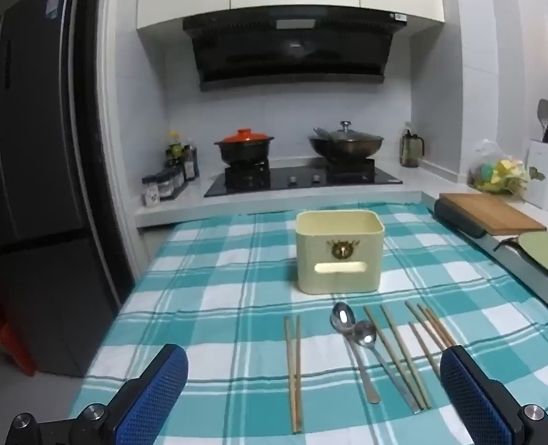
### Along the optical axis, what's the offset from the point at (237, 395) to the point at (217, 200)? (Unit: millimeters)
675 millimeters

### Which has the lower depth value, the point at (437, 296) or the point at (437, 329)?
The point at (437, 329)

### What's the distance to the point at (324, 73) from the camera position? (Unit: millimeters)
1280 millimeters

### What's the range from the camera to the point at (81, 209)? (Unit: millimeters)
908 millimeters

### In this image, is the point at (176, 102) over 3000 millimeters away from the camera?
No

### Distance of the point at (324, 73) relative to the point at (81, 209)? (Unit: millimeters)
1160 millimeters

